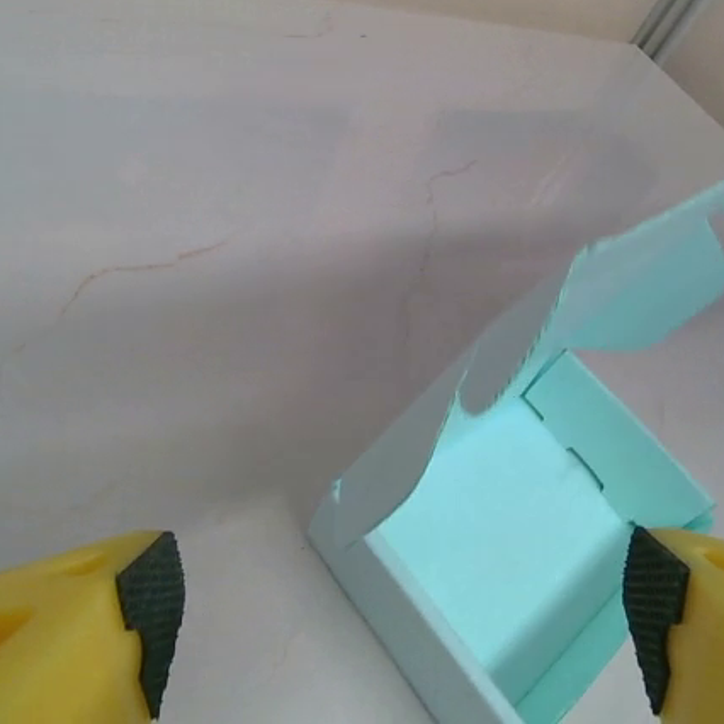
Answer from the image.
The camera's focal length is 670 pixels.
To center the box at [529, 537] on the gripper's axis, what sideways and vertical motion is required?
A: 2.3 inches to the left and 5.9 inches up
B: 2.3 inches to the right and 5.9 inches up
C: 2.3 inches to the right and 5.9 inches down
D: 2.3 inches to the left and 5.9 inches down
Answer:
C
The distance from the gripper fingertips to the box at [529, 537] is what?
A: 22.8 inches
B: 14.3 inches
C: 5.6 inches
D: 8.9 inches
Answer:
D
